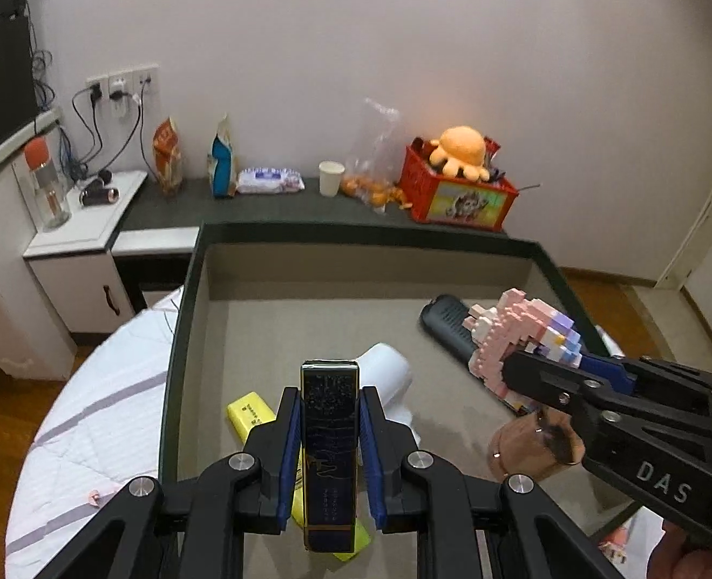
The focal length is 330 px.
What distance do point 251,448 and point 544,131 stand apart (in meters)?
1.381

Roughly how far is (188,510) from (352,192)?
38.88 inches

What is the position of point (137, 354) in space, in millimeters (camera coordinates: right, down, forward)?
(-145, 42, 185)

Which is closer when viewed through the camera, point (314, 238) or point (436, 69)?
point (314, 238)

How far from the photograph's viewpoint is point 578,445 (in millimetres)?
137

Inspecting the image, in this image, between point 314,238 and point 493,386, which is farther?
point 314,238

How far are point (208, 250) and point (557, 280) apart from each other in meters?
0.275

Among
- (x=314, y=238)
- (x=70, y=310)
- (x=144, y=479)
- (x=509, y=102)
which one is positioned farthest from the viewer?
(x=509, y=102)

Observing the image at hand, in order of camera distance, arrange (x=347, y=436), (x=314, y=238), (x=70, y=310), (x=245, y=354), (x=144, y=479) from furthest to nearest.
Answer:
(x=70, y=310)
(x=314, y=238)
(x=245, y=354)
(x=347, y=436)
(x=144, y=479)

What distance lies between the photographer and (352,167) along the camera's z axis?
96.2cm

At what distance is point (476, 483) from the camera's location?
72mm

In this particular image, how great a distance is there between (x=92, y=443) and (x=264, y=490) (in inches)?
6.05

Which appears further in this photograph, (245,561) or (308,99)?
(308,99)

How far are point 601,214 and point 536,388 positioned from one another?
5.950 ft

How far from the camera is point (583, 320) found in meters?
0.218

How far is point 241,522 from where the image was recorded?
2.35 inches

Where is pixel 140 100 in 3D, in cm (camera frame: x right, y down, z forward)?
(-59.9, -56.4, 69.6)

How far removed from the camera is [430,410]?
0.652ft

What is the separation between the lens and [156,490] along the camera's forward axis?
5.7 cm

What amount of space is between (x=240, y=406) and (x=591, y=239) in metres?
1.967

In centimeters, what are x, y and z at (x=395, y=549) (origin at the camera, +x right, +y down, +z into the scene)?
(2.4, 13.4, 13.5)

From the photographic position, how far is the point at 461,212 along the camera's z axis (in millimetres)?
965

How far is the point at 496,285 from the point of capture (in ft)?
0.941
